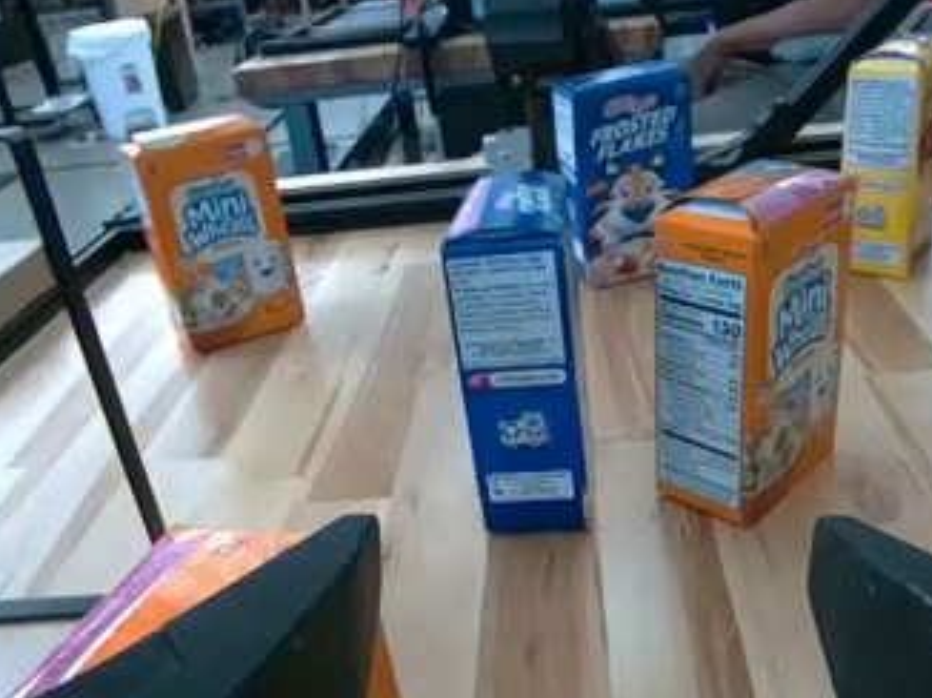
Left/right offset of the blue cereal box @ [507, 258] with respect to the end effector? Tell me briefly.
Around 0.016 metres left.

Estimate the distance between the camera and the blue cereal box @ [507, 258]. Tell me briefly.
0.314 metres or so.

